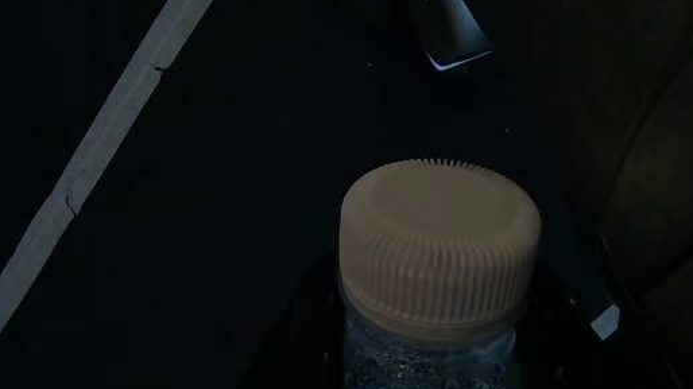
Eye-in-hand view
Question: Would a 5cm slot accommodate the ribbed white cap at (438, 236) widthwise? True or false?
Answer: true

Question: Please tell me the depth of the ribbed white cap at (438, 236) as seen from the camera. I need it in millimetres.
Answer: 71mm, roughly.

